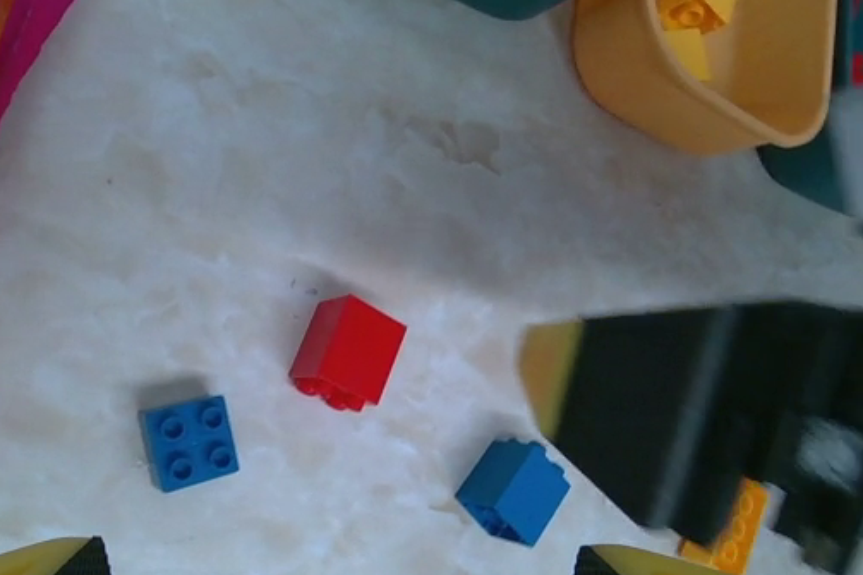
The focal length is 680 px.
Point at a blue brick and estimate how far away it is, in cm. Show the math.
Location: (186, 435)
Edges: (148, 453), (230, 435)
Apparent span = √((230 − 148)² + (453 − 435)²) = 84 px
Physical span ≈ 3.2 cm
Distance = focal length × physical span ÷ apparent span = 680 × 3.2 ÷ 84 = 25.9 cm
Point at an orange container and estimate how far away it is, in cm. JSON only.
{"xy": [769, 57], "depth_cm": 44.5}
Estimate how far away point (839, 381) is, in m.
0.157
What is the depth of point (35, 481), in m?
0.254
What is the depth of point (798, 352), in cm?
15.3
